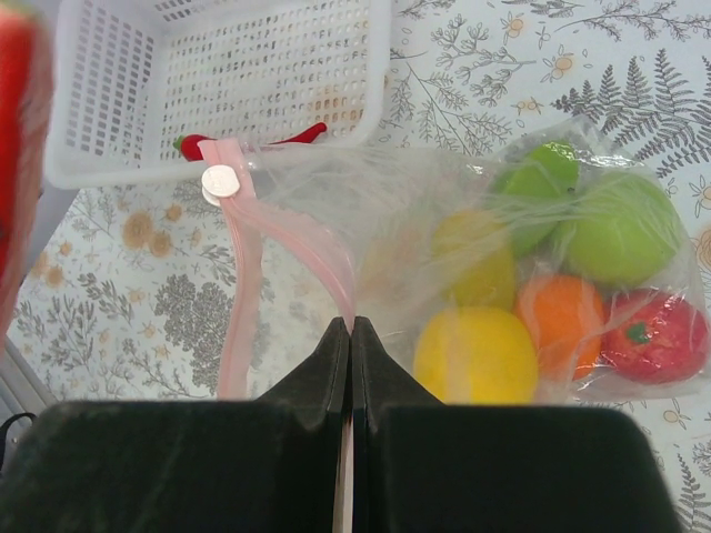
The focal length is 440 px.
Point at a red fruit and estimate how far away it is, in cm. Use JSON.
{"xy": [658, 341], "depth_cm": 28.2}
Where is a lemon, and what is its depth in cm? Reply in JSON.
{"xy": [474, 355], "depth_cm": 26.5}
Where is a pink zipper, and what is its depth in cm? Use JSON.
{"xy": [252, 219], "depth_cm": 17.8}
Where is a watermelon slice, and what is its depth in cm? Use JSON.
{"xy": [26, 44], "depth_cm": 12.0}
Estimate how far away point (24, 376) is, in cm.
54.5
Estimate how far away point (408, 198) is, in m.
0.398
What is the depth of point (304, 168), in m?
0.434
